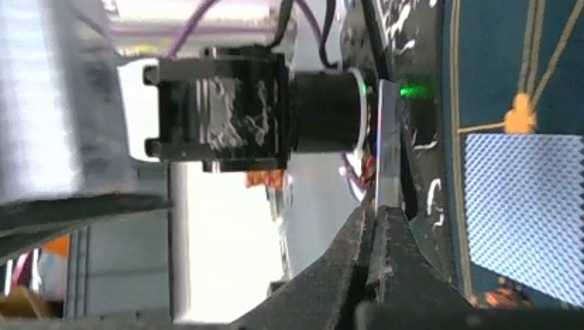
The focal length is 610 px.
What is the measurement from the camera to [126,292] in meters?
2.201

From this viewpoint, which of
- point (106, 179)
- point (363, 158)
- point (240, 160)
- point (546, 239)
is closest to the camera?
point (106, 179)

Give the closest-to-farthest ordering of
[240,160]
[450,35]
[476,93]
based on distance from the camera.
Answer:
[476,93]
[450,35]
[240,160]

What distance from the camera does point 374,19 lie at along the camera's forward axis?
0.458 meters

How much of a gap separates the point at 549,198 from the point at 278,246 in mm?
764

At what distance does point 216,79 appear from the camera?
39.7 centimetres

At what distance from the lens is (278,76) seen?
0.409 meters

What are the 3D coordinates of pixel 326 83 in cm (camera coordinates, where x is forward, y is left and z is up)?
(42.7, -2.5, 5.6)

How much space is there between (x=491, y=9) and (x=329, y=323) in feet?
0.742

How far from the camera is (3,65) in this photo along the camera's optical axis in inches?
4.72

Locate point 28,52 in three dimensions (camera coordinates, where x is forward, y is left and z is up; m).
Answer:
(0.121, 0.047, 0.020)

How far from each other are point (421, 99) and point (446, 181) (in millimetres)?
66

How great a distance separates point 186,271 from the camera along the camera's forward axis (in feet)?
6.897

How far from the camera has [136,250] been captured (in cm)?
222.4

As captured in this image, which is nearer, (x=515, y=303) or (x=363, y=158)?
(x=515, y=303)

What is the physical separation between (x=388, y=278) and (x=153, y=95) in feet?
1.101

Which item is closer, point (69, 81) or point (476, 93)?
point (69, 81)

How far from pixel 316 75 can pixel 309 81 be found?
0.036 ft

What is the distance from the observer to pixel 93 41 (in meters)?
0.154

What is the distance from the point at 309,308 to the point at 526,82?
18.7cm

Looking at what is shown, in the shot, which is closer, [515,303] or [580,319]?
[580,319]

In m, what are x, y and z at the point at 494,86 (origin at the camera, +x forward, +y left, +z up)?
(0.264, -0.091, 0.035)

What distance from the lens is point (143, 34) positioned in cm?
76.2
